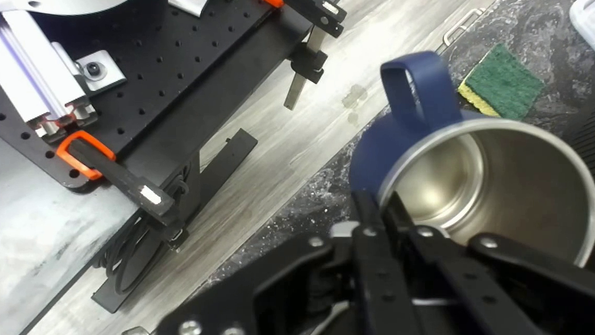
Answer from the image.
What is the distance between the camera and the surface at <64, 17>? 35.7 cm.
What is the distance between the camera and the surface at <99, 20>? 36.9 cm.
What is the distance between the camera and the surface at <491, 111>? 39.4 cm.
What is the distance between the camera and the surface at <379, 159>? 17.3 cm.
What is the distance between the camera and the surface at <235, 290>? 9.7 cm.
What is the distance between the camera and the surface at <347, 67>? 146.9 cm.
